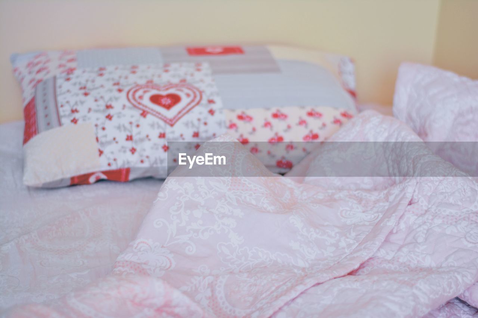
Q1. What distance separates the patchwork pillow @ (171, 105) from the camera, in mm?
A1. It's roughly 1289 millimeters from the lens.

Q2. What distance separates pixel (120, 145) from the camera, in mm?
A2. It's roughly 1267 millimeters from the lens.

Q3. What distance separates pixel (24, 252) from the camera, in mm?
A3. It's roughly 1075 millimeters from the lens.

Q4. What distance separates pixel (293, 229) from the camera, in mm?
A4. It's roughly 1029 millimeters from the lens.

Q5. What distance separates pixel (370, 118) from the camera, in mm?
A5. It's roughly 1251 millimeters from the lens.

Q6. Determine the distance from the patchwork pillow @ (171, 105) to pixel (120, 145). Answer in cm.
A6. Around 11.9 centimeters.

